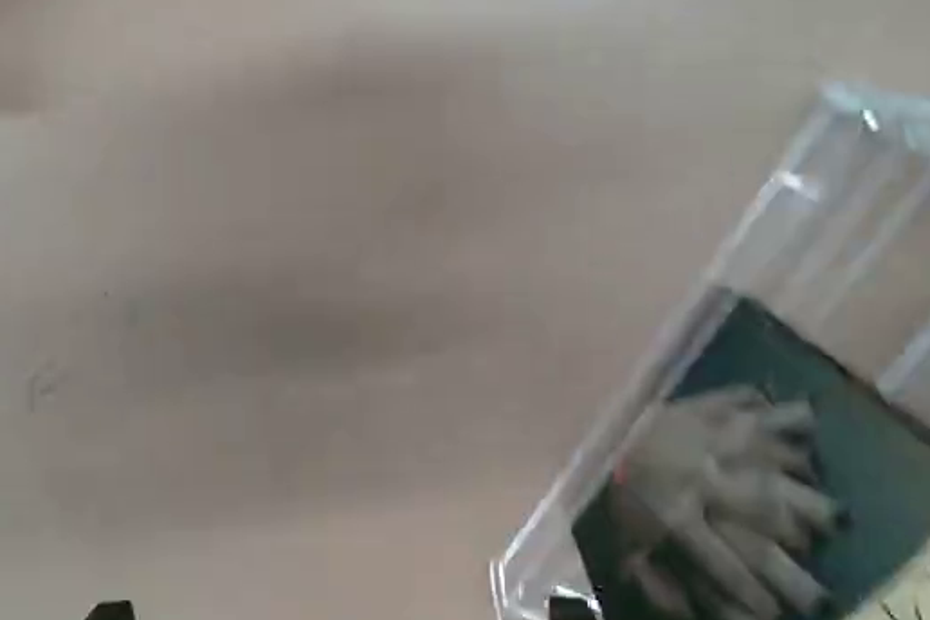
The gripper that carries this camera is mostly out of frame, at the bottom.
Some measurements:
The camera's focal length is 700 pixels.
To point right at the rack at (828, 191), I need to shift 21.5 centimetres right and 11.2 centimetres up.
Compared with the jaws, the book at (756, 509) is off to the right.
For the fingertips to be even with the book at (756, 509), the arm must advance 13.0 centimetres.
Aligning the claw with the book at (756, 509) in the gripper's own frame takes 16.0 centimetres right and 2.3 centimetres down.
